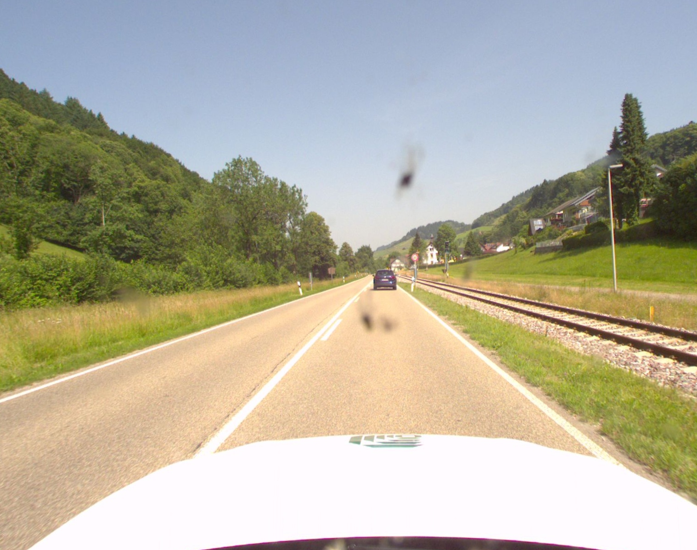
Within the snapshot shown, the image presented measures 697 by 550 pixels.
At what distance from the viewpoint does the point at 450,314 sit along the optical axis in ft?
50.8

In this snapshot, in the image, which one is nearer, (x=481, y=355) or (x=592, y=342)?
(x=481, y=355)

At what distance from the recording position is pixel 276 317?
16518 mm

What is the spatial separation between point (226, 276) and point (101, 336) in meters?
36.6

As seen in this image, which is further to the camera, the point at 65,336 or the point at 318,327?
the point at 318,327

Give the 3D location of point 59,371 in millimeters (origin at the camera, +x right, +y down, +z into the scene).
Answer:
(-4729, 1561, 7728)

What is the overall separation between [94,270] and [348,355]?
2992cm

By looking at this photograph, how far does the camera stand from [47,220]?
42475 mm

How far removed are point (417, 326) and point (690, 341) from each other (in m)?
6.28

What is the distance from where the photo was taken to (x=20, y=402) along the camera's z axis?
598cm

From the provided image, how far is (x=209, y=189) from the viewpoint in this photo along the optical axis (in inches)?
2376

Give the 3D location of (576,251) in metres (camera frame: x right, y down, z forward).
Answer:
(33.73, -3.39, 63.48)

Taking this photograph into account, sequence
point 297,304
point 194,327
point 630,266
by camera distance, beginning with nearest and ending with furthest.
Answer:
1. point 194,327
2. point 297,304
3. point 630,266

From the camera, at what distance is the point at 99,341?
10236 mm

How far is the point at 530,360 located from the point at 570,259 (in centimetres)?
5674

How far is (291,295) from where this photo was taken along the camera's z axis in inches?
1176

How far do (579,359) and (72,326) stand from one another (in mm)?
9822

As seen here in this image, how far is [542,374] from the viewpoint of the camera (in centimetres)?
605

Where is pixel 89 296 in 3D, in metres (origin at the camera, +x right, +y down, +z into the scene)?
(-17.45, 1.38, 31.64)

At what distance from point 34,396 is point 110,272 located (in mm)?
28968

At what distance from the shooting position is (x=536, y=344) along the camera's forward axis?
8673 millimetres

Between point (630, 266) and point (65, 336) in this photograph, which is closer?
point (65, 336)

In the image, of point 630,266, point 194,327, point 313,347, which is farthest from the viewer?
point 630,266
